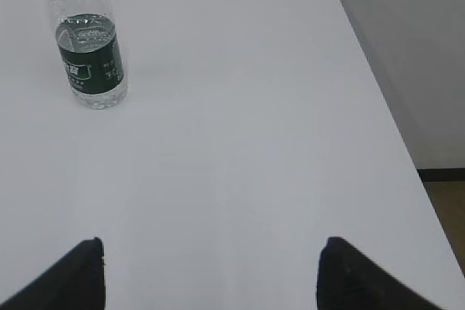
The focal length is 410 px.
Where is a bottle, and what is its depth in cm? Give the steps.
Location: (91, 54)
Edges: (58, 48), (116, 36)
Apparent span = sqrt((116 - 58)**2 + (48 - 36)**2) = 59 px
Physical span ~ 5.1 cm
Distance = focal length * physical span / apparent span = 410 * 5.1 / 59 = 35.4 cm
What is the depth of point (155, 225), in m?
0.348
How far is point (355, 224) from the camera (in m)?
0.361
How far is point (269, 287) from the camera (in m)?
0.324
